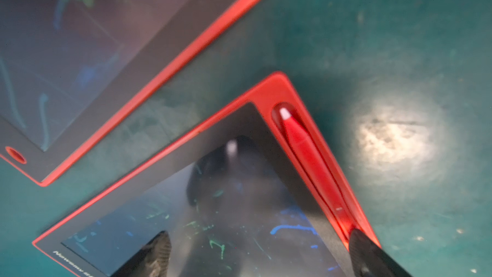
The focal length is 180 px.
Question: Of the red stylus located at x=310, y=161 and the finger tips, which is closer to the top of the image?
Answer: The red stylus located at x=310, y=161 is closer to the top edge than the finger tips.

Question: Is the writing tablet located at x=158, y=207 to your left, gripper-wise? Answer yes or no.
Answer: yes

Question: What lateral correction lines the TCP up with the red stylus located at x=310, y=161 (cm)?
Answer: Close to 2.2 centimetres right.

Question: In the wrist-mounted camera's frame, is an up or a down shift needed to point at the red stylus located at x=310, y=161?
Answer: Go up.

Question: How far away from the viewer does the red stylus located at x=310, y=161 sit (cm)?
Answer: Roughly 7.9 centimetres from the viewpoint.

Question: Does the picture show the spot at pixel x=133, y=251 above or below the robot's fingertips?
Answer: The spot at pixel x=133, y=251 appears below the robot's fingertips in the picture.

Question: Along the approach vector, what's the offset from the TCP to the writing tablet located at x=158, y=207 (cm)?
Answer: Estimated 1.4 centimetres.

